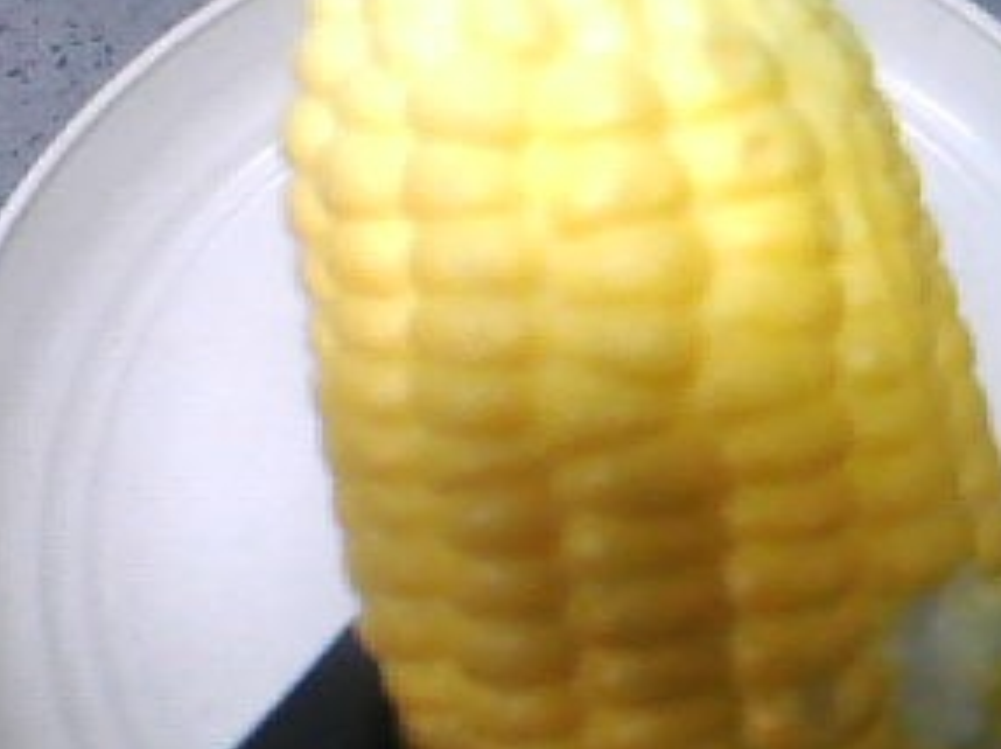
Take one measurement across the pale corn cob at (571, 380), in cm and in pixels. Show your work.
Actual span ≈ 3.8 cm
Opposite edges: (322, 421), (961, 318)
Span in pixels = √((961 − 322)² + (421 − 318)²) = 647 px
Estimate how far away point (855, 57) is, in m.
0.101
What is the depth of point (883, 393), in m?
0.096
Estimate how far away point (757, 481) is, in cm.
9.3
